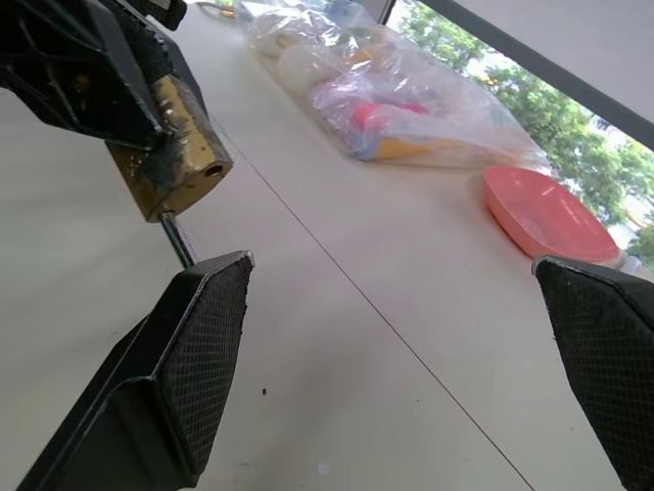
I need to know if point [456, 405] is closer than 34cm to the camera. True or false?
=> True.
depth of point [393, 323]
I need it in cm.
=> 28.8cm.
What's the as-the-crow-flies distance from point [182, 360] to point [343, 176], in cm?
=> 37.0cm.
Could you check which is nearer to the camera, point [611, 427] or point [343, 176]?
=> Point [611, 427].
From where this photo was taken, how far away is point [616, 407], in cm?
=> 6.9cm.
